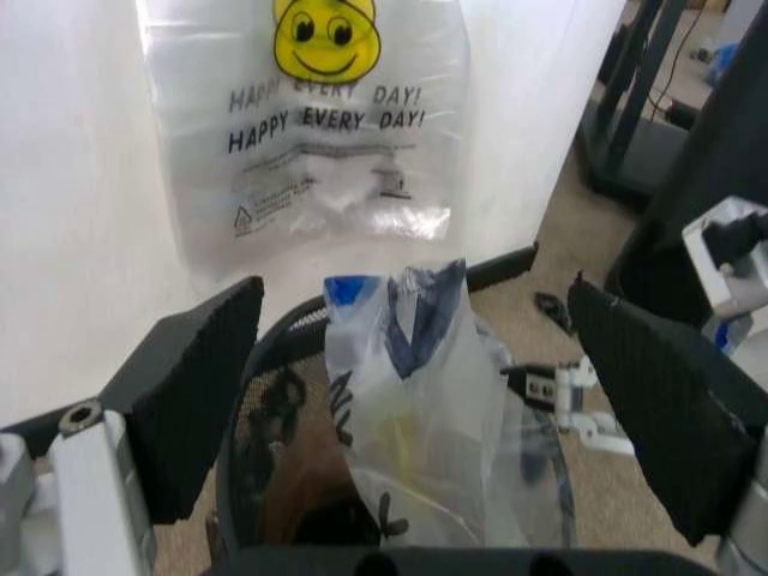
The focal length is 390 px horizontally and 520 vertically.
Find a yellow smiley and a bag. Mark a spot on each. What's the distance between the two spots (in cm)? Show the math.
Yellow smiley: at (327, 39), depth ≈ 36.6 cm
Bag: at (307, 114), depth ≈ 39.8 cm
Gap in the image plane ≈ 4.9 cm
Depth gap = 39.8 - 36.6 = 3.2 cm
Straight-line distance = √(gap in the image plane² + depth gap²) = √(4.9² + 3.2²) = 5.9 cm
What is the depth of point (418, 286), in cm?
25.4
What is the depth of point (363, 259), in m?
0.579
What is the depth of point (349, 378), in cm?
27.2
